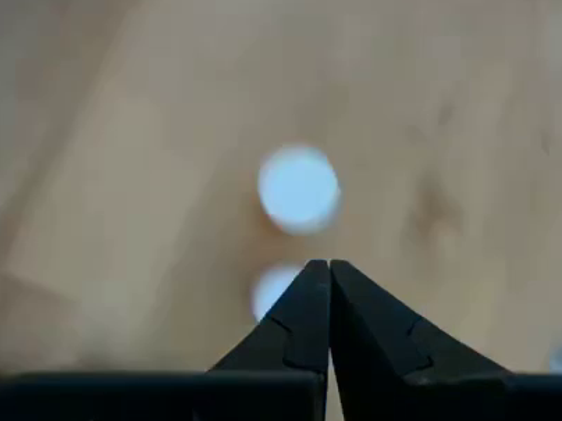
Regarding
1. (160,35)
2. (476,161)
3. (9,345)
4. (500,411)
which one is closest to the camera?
(500,411)

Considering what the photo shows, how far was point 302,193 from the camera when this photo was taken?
25.2 centimetres

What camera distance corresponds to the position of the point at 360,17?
1.108 feet

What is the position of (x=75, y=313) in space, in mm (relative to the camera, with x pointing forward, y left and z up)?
(292, 132, -66)

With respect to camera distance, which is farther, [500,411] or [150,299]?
[150,299]

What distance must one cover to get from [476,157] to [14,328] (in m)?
0.345

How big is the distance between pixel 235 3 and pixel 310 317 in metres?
0.303

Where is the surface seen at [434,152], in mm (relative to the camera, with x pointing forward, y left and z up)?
(340, -117, 44)

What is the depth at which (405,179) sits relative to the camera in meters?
0.334

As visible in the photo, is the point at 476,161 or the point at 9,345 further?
the point at 476,161

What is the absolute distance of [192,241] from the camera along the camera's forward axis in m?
0.307

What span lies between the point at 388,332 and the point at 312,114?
0.273 meters

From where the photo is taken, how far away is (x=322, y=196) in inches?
10.01

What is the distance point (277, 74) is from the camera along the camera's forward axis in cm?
32.4

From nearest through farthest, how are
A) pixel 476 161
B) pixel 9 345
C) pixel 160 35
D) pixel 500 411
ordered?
pixel 500 411 → pixel 9 345 → pixel 160 35 → pixel 476 161

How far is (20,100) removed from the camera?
295mm

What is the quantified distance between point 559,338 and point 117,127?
14.30 inches

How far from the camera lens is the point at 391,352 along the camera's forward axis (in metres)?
0.063

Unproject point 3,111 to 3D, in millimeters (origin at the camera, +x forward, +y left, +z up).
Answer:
(293, 181, 65)

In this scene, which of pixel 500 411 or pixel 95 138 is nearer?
pixel 500 411

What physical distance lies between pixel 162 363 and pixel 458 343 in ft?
0.882

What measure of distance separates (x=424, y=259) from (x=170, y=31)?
0.807 feet

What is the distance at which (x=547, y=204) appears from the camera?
13.83 inches
